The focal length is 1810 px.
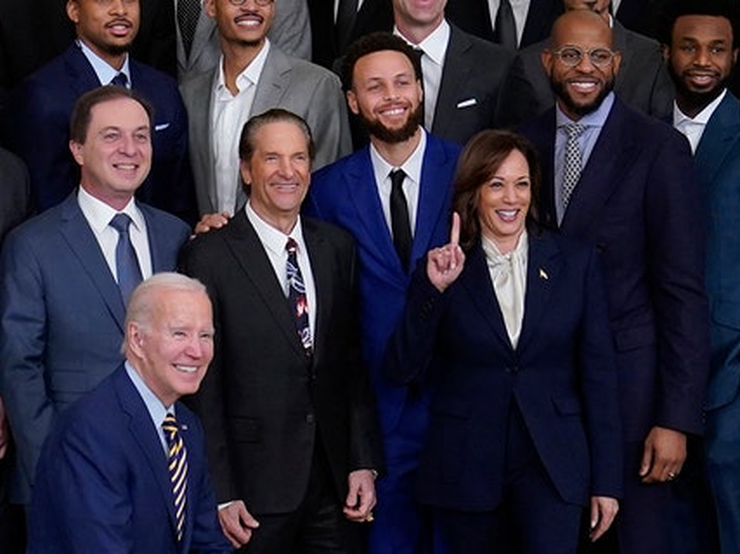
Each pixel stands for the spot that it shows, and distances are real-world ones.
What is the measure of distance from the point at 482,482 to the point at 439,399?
304mm

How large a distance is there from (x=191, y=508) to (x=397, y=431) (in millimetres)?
1256

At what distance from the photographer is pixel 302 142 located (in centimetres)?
568

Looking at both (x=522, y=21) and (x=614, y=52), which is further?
(x=522, y=21)

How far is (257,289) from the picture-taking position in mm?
5546

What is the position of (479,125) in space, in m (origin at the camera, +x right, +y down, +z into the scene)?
(0.39, -0.54, 6.46)

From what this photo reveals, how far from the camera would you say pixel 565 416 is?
5.47 metres

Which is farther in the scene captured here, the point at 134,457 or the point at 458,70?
the point at 458,70

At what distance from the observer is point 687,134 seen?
6262 millimetres

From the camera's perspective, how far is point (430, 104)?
21.5 feet

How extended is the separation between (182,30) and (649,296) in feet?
7.75

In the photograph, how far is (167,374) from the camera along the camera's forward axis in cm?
470

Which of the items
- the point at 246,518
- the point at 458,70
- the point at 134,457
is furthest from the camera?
the point at 458,70

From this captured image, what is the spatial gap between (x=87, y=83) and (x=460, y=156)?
137 cm

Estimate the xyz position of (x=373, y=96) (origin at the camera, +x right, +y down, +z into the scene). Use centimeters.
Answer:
(1, -60, 595)

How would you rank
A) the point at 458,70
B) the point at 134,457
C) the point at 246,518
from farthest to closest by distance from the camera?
the point at 458,70 > the point at 246,518 > the point at 134,457

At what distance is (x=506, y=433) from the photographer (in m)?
5.45

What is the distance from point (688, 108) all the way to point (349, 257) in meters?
1.35

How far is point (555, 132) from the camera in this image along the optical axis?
5948 mm

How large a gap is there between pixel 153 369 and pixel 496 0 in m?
3.15

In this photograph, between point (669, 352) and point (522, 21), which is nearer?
point (669, 352)

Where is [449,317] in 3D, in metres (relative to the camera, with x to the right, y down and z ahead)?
(0.24, 0.12, 5.47)

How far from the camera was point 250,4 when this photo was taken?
20.8ft
